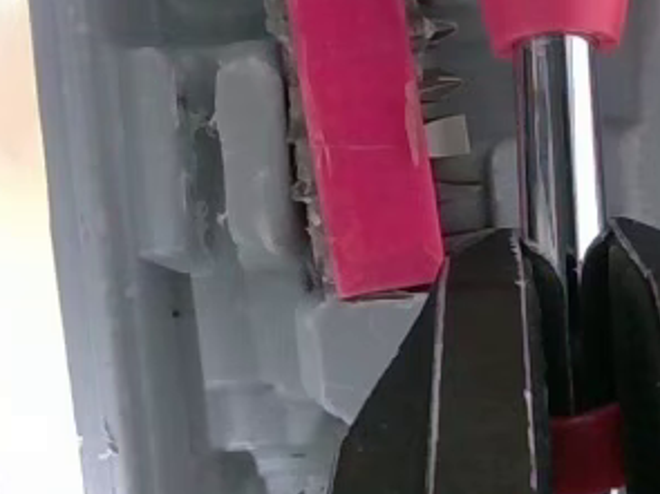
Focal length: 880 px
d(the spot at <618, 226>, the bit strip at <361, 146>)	4.1cm.
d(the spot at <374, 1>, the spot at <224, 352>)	5.6cm.
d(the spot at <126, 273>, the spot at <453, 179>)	4.7cm.
